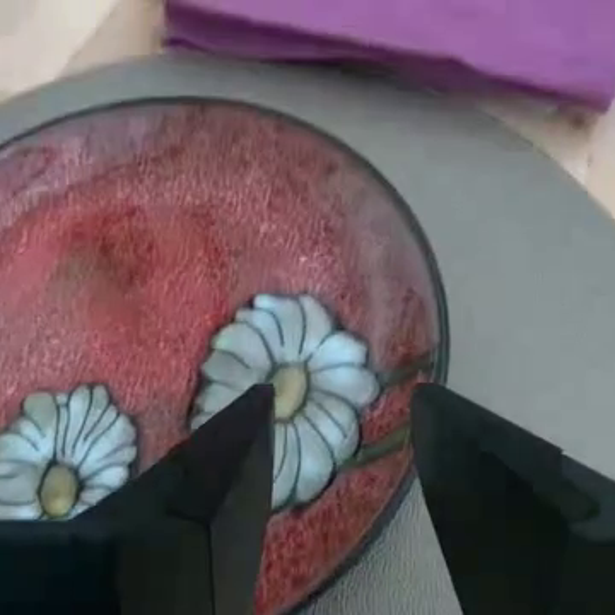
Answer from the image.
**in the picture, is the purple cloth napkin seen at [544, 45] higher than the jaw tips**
Yes.

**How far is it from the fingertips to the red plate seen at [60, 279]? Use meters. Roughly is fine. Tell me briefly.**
The red plate sits 0.15 m from the gripper's fingertips.

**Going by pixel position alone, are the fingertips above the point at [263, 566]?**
Yes.

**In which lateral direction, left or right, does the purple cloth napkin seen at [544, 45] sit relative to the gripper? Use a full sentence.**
The side of the gripper that the purple cloth napkin is on is the right.

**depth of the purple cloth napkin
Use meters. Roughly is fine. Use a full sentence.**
The purple cloth napkin lies at roughly 0.25 m from the camera.

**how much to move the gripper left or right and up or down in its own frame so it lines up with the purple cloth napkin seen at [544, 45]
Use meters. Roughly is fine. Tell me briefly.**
Shift 0.11 m right and 0.08 m up.

